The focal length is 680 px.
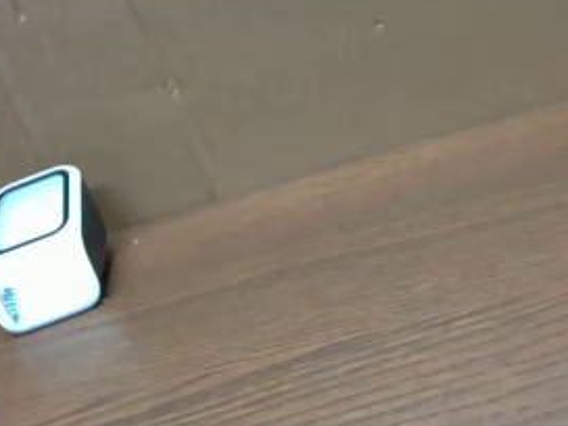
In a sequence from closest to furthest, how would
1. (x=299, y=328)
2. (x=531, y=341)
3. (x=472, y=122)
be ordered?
1. (x=531, y=341)
2. (x=299, y=328)
3. (x=472, y=122)

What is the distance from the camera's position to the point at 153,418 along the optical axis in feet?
1.351

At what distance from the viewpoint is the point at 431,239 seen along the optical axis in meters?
0.475

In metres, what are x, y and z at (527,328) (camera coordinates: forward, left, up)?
(0.366, -0.132, -0.062)

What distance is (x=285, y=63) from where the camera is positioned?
0.599 metres

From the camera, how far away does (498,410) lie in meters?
0.326

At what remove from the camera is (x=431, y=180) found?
0.549 meters

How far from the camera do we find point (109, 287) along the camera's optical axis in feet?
1.922

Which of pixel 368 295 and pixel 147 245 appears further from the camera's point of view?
pixel 147 245

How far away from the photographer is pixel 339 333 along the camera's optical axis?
421mm

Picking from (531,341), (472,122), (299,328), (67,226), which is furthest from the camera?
(472,122)

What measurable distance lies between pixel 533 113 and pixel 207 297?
1.072 feet

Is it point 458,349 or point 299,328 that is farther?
point 299,328

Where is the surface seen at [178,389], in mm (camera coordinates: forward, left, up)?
(427, 65, -109)

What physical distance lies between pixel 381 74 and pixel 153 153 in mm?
228

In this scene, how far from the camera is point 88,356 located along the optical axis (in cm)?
49.8

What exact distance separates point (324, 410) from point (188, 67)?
353 mm

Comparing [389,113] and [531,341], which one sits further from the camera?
[389,113]

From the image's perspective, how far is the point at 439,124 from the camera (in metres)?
0.614

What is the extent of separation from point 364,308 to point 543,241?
122mm

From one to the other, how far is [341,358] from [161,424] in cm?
11.2

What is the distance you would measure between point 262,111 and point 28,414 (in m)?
0.317

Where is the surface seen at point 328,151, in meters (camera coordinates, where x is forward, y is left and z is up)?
(0.635, -0.043, 0.058)
